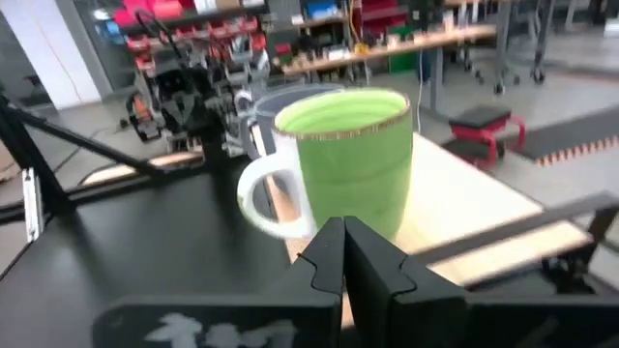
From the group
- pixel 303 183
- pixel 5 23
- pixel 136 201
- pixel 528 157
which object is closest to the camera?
pixel 303 183

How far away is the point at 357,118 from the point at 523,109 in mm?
3237

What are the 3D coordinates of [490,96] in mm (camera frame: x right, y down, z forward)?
(1851, -803, 3191)

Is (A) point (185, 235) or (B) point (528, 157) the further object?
(B) point (528, 157)

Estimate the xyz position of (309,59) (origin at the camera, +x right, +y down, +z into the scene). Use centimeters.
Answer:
(-0.8, -88.6, 240.8)

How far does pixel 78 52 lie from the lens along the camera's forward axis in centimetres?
425.9

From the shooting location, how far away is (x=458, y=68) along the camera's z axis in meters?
4.268

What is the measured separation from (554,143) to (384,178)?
8.757 ft

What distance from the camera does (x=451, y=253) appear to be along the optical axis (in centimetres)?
18.9

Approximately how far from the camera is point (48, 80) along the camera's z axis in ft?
14.102

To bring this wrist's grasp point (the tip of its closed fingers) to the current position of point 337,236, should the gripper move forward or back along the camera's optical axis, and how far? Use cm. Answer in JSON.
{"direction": "back", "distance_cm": 2.3}

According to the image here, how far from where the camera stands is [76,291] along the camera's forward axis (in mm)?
452

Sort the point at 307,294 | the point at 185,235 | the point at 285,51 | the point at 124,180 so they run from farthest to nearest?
1. the point at 285,51
2. the point at 124,180
3. the point at 185,235
4. the point at 307,294

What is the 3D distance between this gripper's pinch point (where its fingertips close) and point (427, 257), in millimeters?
104

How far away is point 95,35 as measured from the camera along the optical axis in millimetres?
4249

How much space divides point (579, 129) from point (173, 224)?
114.72 inches

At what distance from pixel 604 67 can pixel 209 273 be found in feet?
14.901

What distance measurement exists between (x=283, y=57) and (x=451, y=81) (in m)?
2.382

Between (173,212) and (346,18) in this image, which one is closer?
(173,212)

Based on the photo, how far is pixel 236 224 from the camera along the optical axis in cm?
53.0

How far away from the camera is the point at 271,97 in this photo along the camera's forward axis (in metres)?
0.306

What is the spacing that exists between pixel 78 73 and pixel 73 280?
16.740 feet

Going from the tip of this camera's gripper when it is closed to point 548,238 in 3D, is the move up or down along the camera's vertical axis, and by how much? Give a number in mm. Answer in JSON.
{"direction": "down", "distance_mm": 22}

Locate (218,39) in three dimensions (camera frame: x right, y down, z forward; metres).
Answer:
(-0.611, -0.887, 2.041)

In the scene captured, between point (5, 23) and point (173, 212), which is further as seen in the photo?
point (5, 23)

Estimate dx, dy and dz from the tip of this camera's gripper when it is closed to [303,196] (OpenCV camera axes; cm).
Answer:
(-1.5, -0.6, 6.4)

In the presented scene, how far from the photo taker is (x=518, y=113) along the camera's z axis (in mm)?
2745
